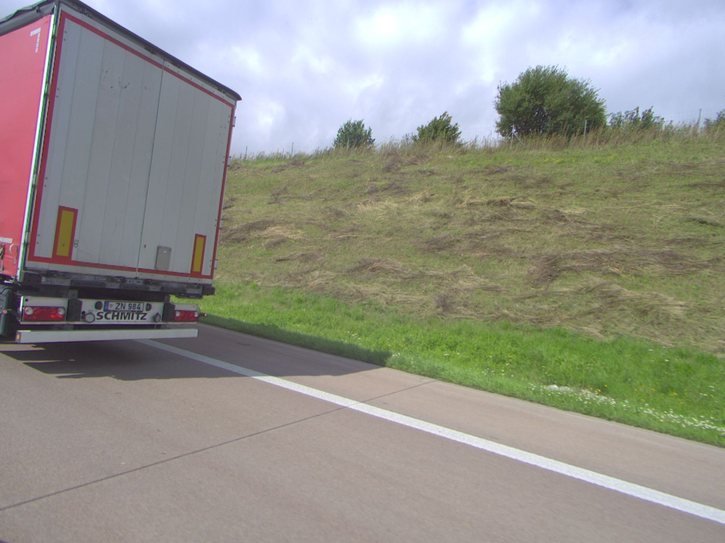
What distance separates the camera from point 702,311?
11374 mm

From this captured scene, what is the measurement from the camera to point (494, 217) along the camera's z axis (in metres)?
18.5

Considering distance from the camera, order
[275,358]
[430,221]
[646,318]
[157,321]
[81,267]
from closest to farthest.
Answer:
[81,267] < [157,321] < [275,358] < [646,318] < [430,221]

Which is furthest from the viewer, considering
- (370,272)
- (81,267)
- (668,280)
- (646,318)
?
(370,272)

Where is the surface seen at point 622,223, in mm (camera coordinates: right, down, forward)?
(9339, -1657, 16072)

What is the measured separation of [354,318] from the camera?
14.1 m

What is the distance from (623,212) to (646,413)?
12.3 metres

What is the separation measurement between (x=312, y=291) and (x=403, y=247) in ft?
13.8

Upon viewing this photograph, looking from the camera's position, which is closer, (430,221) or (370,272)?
(370,272)

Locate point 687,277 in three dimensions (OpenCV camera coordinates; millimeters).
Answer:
(9279, 164, 12747)

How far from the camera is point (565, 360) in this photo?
409 inches

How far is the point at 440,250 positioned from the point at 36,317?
1404 centimetres

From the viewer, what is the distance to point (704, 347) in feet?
33.8

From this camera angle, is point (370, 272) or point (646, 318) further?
point (370, 272)

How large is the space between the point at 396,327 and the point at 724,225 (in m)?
11.2

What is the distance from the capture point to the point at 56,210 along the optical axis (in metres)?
4.34

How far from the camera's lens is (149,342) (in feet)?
18.8

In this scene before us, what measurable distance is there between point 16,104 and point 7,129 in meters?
0.29

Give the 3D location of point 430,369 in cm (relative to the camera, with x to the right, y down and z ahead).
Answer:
(126, 174, 819)

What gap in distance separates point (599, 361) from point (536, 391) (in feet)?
11.8

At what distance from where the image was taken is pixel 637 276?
13.2 m

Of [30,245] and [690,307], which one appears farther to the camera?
[690,307]

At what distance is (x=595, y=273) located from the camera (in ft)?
45.0
